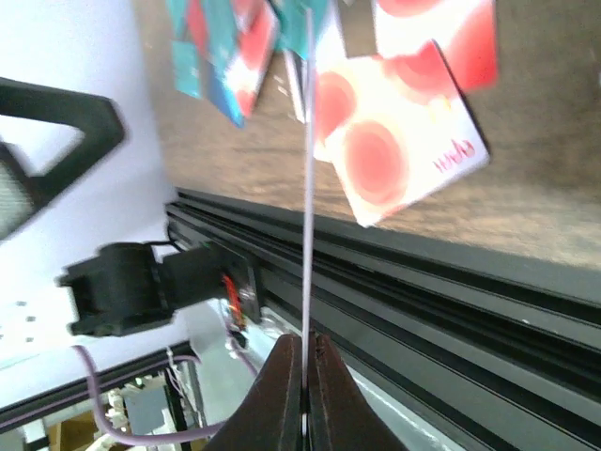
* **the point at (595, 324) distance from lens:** 128 mm
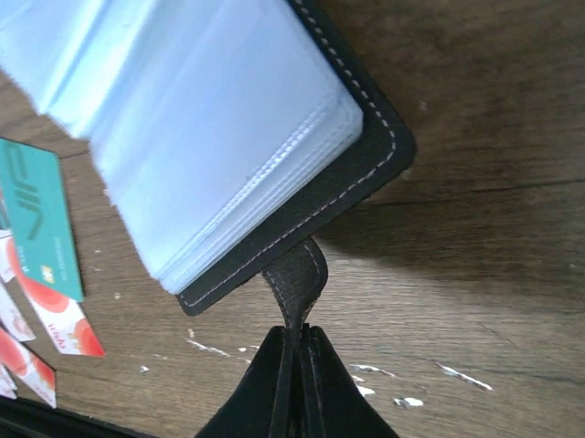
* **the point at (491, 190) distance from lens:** 90 mm
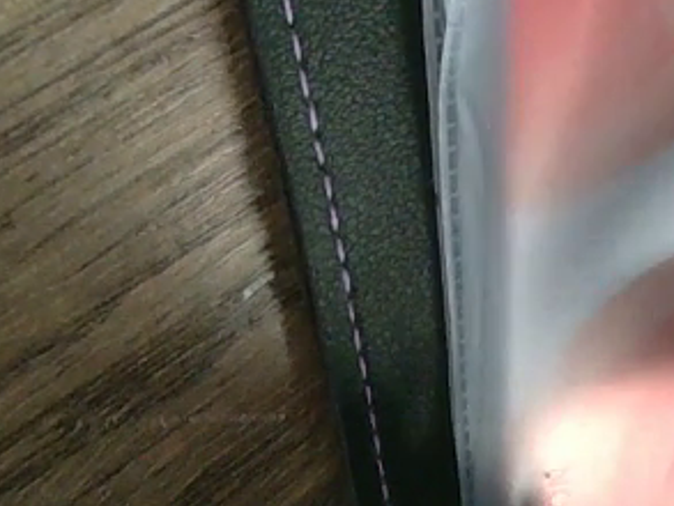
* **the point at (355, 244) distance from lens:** 82 mm
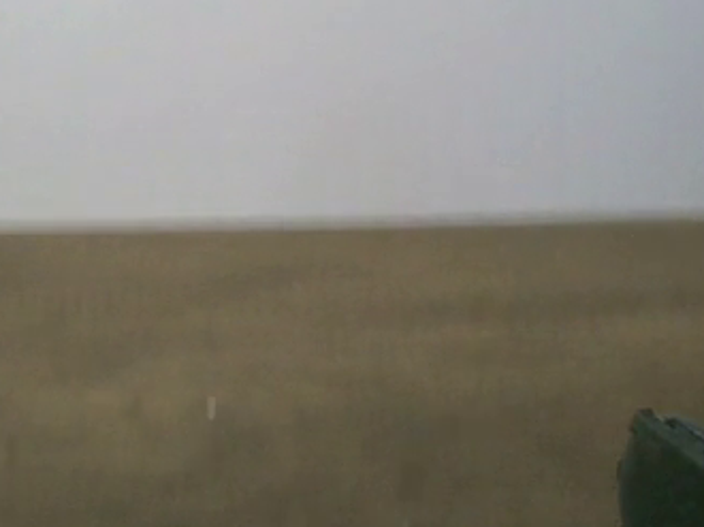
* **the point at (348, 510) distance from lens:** 348 mm
